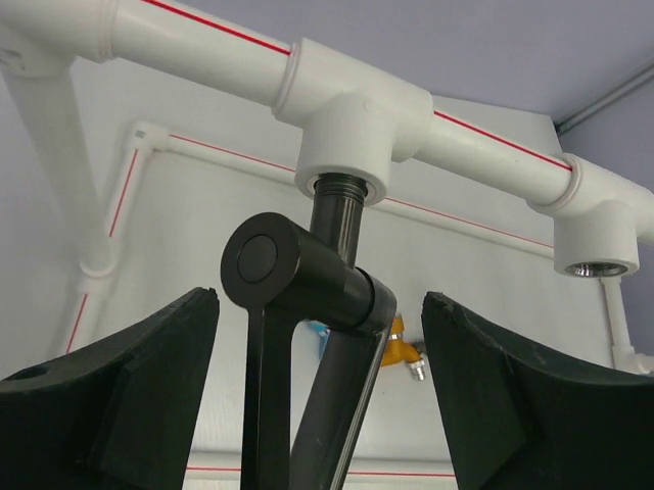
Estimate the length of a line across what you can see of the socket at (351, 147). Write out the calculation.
Physical size: about 3.5 cm
Opposite edges: (301, 140), (390, 153)
Apparent size = sqrt((390 - 301)^2 + (153 - 140)^2) = 90 px
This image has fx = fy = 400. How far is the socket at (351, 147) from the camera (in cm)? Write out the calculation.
Depth = focal length * physical size / apparent size = 400 * 3.5 / 90 = 15.6 cm
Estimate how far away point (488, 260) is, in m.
0.702
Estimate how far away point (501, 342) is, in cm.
9.2
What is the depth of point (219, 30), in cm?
14.6
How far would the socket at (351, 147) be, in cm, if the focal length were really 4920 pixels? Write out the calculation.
Depth = focal length * physical size / apparent size = 4920 * 3.5 / 90 = 191.3 cm
